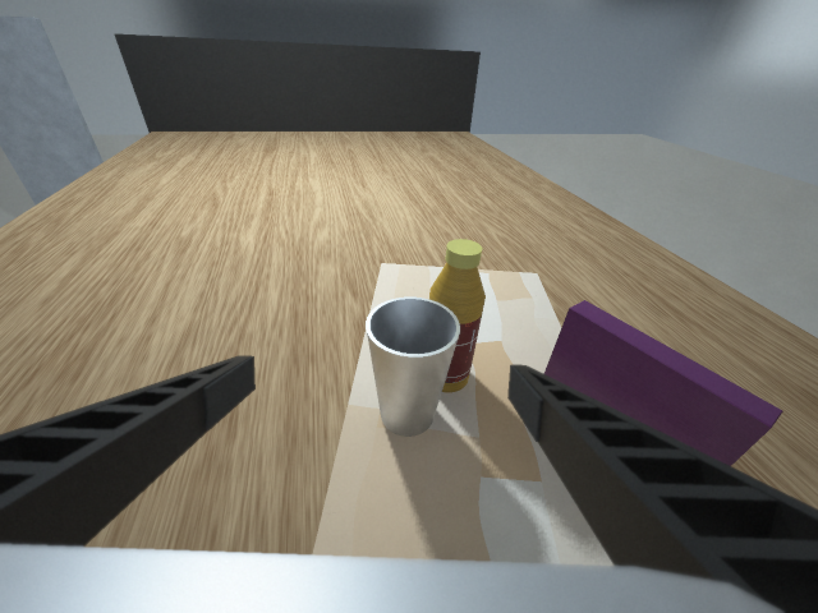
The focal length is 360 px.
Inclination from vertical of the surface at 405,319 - 6 degrees
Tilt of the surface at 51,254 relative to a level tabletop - 0 degrees
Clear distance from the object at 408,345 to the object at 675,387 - 4.5 in
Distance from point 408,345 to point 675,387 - 8.5 in
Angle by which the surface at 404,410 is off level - 84 degrees
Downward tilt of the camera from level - 36 degrees
